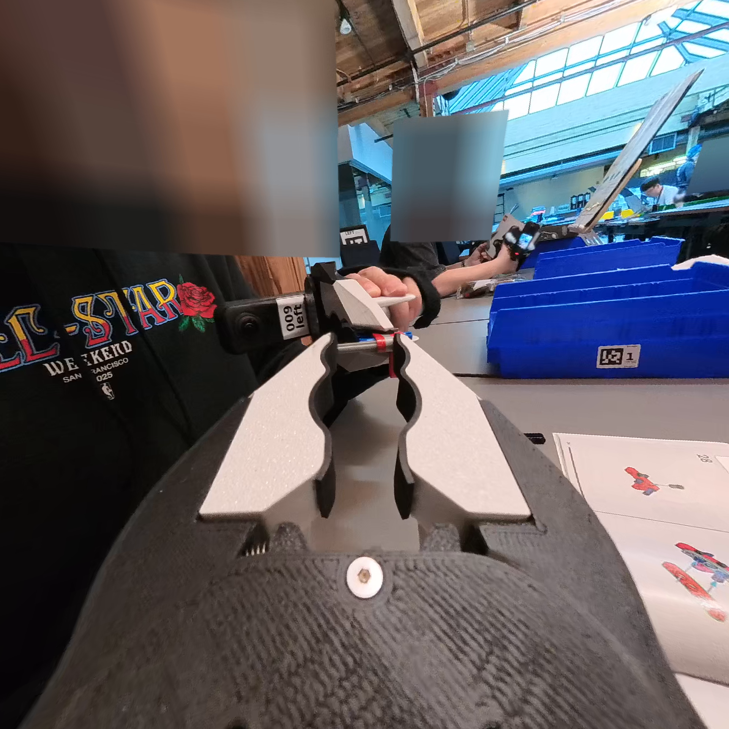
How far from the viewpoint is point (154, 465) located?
259mm

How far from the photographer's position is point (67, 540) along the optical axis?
20.8 centimetres

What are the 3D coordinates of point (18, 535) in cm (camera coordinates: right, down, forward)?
(-21.6, 10.7, 19.1)

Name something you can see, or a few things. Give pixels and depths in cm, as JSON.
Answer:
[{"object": "hex screw", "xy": [364, 577], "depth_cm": 5.3}, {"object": "black sweatshirt", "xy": [98, 394], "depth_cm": 23.5}]

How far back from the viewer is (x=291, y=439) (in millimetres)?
79

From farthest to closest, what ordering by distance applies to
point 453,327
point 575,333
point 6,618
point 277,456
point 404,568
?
point 453,327 > point 575,333 > point 6,618 > point 277,456 > point 404,568

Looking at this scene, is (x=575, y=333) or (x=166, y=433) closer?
(x=166, y=433)

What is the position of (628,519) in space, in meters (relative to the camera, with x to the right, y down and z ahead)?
(0.172, 0.101, 0.199)

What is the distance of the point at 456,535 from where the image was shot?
0.192 ft

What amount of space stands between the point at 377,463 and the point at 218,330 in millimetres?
195

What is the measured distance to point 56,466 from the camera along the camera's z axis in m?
0.21

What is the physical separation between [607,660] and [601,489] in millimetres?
247

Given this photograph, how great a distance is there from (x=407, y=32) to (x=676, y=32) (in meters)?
3.77

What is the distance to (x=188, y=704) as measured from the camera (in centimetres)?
3.8

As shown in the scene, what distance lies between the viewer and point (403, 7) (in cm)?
308.8

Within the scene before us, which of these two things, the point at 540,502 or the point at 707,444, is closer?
the point at 540,502

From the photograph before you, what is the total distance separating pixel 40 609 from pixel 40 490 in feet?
0.25

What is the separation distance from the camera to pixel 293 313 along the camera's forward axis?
291 mm
